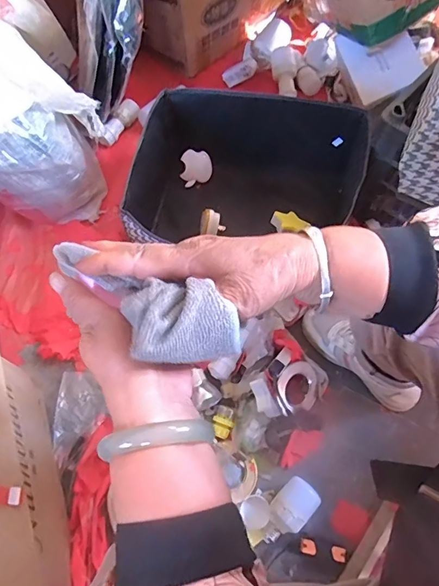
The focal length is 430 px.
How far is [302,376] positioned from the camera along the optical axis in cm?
78.4

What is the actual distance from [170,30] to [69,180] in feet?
1.563

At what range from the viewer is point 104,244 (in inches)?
12.30

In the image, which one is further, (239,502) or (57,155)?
(57,155)

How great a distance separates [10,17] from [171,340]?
32.85 inches

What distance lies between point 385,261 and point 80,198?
2.514 feet

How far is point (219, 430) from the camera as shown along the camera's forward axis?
0.741 meters

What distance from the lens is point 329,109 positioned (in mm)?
823

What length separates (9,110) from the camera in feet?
2.254

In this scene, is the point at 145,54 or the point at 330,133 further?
the point at 145,54

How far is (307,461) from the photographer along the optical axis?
29.53 inches

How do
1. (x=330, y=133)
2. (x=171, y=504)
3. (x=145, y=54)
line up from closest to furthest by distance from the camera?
(x=171, y=504) < (x=330, y=133) < (x=145, y=54)

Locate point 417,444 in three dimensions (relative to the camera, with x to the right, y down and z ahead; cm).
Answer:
(34.9, 26.8, 75.6)

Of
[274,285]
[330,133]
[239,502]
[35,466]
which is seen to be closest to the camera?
[274,285]

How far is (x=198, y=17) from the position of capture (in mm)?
1024

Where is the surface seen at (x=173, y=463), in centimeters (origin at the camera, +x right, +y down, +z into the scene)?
(-2.7, 10.2, 25.5)

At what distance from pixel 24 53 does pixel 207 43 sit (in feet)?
1.657

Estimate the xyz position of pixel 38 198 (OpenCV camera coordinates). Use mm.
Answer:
(-359, -187, 851)

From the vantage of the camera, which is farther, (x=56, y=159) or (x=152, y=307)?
(x=56, y=159)

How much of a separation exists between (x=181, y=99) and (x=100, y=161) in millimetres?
270

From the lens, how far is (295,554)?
68.8 centimetres

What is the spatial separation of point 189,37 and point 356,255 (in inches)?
38.42

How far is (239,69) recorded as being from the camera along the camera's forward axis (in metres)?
1.068
